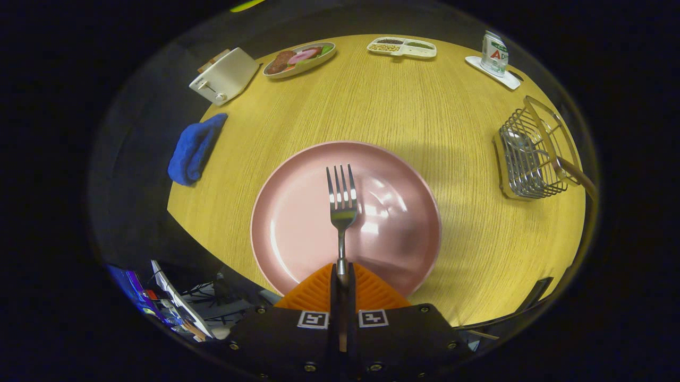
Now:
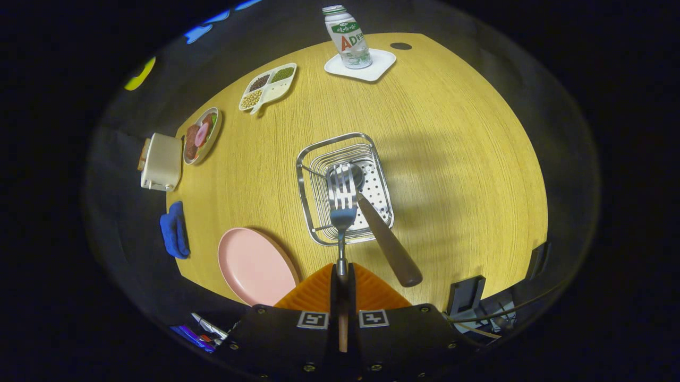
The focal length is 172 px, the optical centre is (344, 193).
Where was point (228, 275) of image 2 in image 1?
[261, 220]
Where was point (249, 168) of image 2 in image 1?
[381, 93]
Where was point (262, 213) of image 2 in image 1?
[394, 142]
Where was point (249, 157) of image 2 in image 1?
[382, 85]
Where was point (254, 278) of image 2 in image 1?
[318, 238]
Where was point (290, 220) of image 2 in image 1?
[440, 162]
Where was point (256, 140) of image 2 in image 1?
[393, 76]
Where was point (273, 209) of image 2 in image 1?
[416, 143]
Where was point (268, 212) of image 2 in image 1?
[404, 143]
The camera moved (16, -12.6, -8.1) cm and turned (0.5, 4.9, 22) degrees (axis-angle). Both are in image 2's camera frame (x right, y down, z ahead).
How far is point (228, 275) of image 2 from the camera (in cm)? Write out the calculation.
In image 1: (261, 220)
Lens distortion: too large to triangulate
Depth by eye ≈ 27.0 cm
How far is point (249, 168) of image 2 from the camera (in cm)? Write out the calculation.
In image 1: (381, 93)
Lens distortion: too large to triangulate
Depth by eye ≈ 30.5 cm
